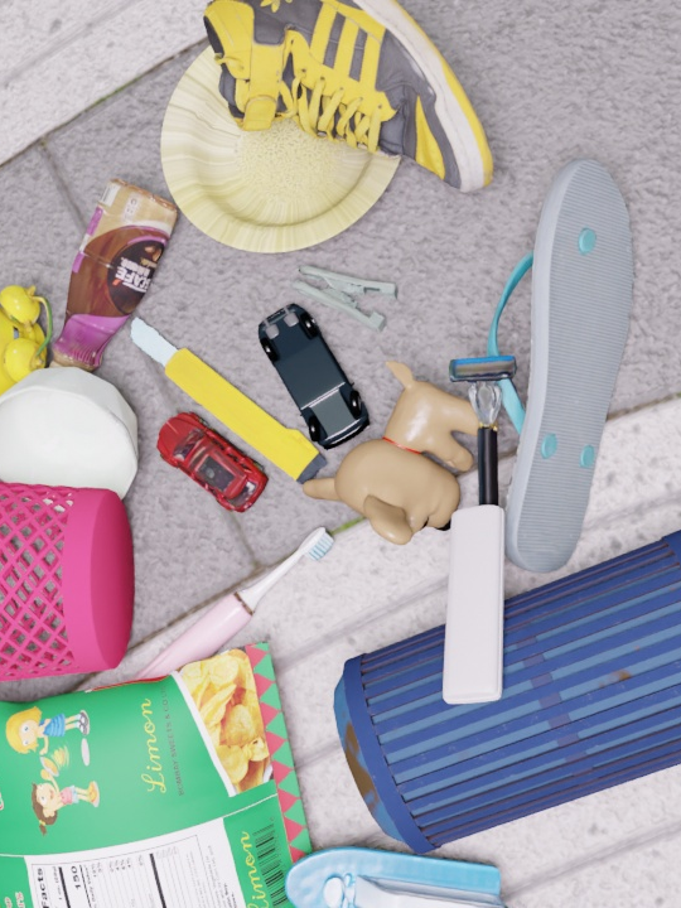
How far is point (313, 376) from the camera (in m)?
0.817
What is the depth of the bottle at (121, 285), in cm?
88.1
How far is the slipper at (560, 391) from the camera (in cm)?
77.0
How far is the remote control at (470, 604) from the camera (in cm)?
68.8
